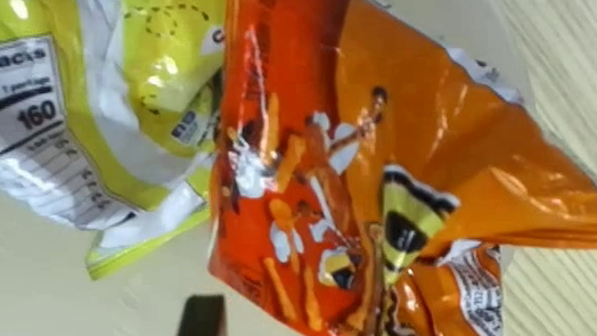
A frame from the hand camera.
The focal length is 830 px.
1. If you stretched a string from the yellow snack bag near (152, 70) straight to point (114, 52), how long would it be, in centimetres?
1.1
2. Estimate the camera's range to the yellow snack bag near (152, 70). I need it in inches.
9.1
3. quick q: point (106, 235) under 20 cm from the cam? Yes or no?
No
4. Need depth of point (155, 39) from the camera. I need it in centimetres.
22.6
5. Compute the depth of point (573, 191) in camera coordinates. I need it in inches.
7.1
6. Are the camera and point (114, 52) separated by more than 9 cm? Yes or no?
Yes
